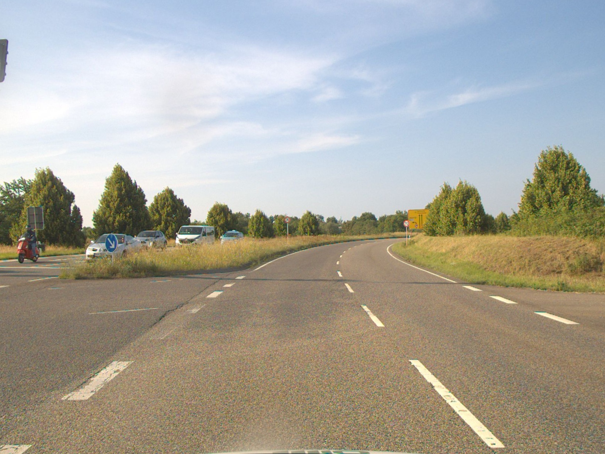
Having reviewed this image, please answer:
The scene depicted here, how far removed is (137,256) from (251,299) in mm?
8061

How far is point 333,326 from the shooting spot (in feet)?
33.7

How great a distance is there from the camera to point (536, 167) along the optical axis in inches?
1526

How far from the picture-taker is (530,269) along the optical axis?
23425 millimetres

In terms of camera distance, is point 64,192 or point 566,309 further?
point 64,192

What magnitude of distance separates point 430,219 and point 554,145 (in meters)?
31.1

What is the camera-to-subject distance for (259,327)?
998 centimetres

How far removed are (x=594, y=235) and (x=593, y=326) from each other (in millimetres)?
13896

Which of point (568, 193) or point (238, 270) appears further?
point (568, 193)

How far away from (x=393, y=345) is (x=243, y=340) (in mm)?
2132

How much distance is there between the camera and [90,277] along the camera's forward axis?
19166 millimetres

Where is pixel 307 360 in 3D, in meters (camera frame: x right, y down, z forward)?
(0.07, 1.53, 7.39)

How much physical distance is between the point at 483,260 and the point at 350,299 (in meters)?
13.5

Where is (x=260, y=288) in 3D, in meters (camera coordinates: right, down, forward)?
(-1.18, 1.65, 17.14)

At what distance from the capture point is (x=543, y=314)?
40.5 feet

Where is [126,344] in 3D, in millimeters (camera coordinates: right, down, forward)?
(-2441, 1556, 8415)

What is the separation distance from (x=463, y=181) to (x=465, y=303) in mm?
42243

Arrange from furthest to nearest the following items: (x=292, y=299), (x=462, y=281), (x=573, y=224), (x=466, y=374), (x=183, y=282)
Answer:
(x=573, y=224)
(x=462, y=281)
(x=183, y=282)
(x=292, y=299)
(x=466, y=374)

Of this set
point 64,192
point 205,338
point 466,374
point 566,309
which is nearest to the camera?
point 466,374

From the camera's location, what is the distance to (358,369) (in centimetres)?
706

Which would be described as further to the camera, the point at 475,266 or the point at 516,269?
the point at 475,266

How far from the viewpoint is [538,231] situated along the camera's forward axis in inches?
1125

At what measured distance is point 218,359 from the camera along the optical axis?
749 cm
